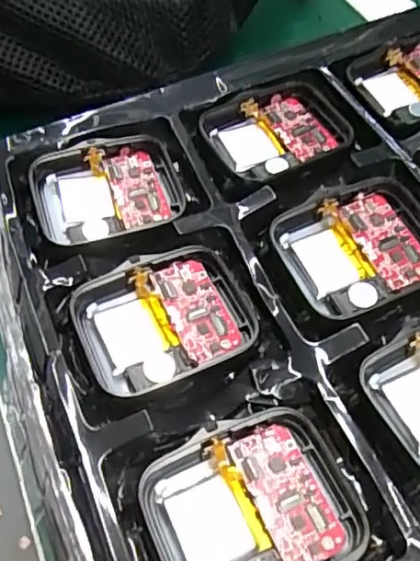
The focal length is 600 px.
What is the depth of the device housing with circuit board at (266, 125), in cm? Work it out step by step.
Opposite edges: (214, 154), (334, 106)
True size ~ 4.2 cm
Size in the image = sqrt((334 - 214)**2 + (154 - 106)**2) = 129 px
Distance = focal length * true size / size in the image = 600 * 4.2 / 129 = 19.5 cm
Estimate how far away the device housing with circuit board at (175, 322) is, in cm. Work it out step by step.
Opposite edges: (84, 351), (240, 284)
True size ~ 4.4 cm
Size in the image = sqrt((240 - 84)**2 + (351 - 284)**2) = 170 px
Distance = focal length * true size / size in the image = 600 * 4.4 / 170 = 15.5 cm
